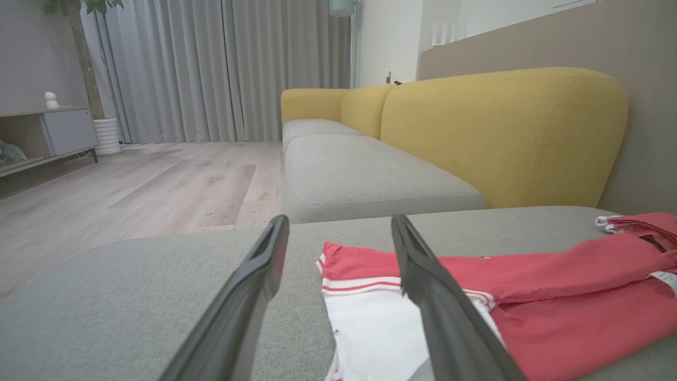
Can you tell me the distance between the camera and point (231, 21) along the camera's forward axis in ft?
9.81

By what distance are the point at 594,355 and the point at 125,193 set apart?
206.7 cm

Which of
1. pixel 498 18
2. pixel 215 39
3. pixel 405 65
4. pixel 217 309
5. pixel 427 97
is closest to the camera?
pixel 217 309

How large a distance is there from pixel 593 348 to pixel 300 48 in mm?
3732

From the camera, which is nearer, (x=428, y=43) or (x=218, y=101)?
(x=428, y=43)

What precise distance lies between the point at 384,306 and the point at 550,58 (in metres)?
1.11

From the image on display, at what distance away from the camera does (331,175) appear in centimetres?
75.9

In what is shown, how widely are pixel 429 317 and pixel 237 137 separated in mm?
3759

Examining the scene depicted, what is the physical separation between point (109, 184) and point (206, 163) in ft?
2.40

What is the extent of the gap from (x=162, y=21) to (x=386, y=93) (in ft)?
9.75

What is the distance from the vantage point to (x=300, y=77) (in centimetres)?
335.3

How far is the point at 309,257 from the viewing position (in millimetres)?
329

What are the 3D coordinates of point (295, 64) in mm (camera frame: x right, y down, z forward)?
(-553, -1754, 3291)

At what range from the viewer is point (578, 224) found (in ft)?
1.43

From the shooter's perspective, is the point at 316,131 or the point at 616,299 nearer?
the point at 616,299

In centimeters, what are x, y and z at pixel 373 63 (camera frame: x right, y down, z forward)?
(34.9, -139.3, 258.4)

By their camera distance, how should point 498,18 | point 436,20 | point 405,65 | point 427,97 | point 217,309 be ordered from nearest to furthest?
point 217,309 < point 427,97 < point 498,18 < point 436,20 < point 405,65

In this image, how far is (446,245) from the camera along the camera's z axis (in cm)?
35.5

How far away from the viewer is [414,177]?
0.77 m

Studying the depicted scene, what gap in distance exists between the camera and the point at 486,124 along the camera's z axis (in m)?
0.78

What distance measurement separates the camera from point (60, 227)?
1.16 m

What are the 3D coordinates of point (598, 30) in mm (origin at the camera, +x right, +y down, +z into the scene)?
(772, -505, 710)

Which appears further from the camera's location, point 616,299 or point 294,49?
point 294,49
